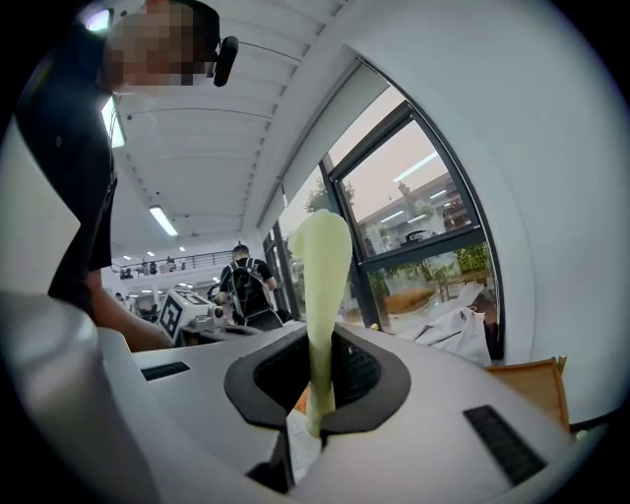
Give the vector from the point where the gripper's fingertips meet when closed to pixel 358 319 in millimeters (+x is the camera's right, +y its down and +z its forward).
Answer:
(416, 692, 1392)

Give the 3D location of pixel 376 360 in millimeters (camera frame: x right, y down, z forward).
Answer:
(28, 55, 62)

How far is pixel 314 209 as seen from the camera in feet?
5.090

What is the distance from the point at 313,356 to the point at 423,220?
3.044ft

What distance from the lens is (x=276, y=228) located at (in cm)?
245.1

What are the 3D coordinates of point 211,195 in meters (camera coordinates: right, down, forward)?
(-1.931, -0.976, 2.170)

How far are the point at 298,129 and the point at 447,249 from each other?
1707 millimetres

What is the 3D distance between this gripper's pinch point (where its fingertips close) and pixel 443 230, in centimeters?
89.3

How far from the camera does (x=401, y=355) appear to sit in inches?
2.47

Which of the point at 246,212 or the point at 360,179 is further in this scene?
the point at 246,212

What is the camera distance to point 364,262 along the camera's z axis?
1116 mm

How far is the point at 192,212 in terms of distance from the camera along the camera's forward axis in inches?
92.98

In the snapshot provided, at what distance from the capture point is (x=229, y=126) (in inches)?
48.47

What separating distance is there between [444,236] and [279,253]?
2289mm

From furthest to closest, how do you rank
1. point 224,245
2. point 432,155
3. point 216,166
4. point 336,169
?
point 224,245
point 216,166
point 336,169
point 432,155

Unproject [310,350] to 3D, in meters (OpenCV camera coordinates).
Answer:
(-0.007, 0.068, 0.090)

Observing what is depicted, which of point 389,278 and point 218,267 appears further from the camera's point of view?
point 218,267

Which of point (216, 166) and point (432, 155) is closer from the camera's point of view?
point (432, 155)

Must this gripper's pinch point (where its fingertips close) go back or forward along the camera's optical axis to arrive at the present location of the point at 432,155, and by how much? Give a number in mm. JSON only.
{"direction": "forward", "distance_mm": 518}

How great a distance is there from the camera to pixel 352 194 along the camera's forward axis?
114.4 centimetres

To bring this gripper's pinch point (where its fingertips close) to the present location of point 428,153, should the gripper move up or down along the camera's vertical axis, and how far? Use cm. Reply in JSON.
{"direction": "up", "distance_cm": 60.7}

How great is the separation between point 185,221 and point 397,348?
153.54 inches

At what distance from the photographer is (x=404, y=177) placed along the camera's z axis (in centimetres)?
79.5

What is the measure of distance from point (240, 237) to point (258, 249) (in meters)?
0.778

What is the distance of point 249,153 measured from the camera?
1682 mm

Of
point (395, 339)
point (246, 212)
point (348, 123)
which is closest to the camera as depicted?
point (395, 339)

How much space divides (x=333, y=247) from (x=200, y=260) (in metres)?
4.072
